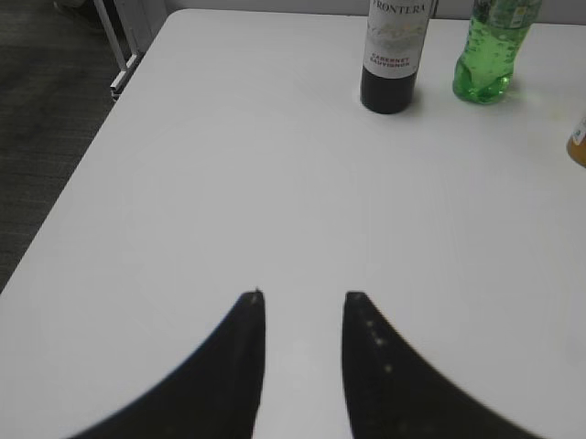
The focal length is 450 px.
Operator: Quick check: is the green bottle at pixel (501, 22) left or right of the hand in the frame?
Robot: Right
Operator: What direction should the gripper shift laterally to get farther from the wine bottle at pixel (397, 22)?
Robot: Left
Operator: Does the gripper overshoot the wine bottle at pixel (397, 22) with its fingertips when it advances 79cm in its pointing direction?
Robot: Yes
